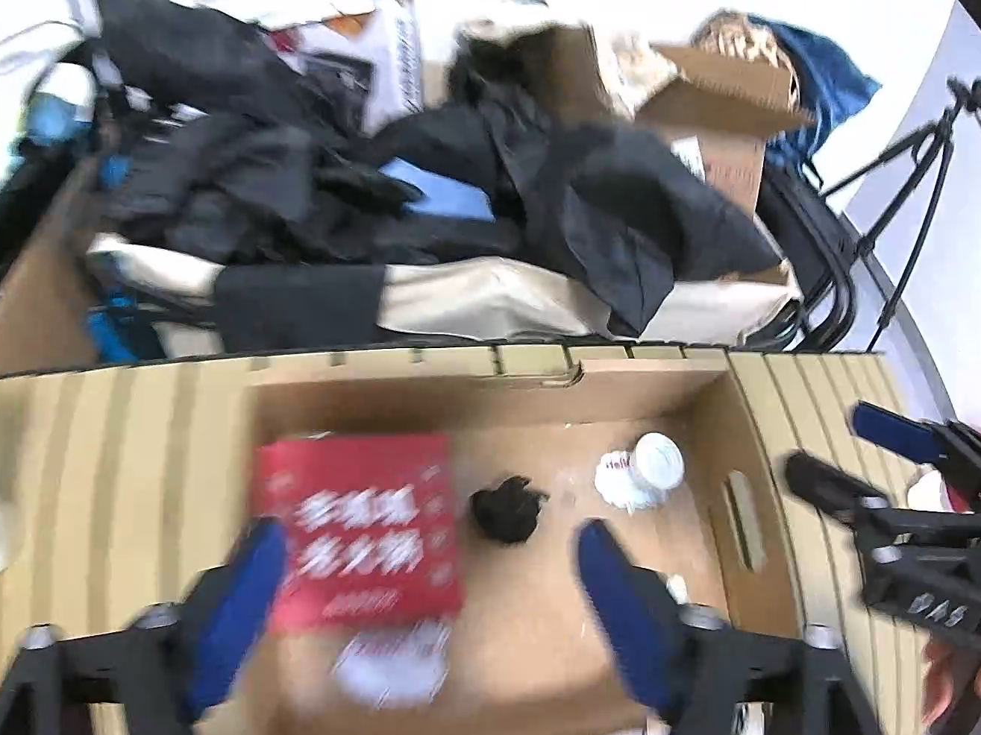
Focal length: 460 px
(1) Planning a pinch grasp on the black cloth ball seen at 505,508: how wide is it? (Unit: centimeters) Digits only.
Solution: 4.6
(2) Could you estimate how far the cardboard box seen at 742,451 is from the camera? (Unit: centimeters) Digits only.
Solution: 25.8
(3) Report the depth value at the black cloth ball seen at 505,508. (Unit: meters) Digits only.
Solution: 0.256
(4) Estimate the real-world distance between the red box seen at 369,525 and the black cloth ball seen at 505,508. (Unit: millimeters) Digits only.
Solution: 77
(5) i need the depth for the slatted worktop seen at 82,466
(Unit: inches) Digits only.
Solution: 10.6
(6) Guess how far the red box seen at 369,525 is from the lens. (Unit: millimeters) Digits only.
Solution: 239
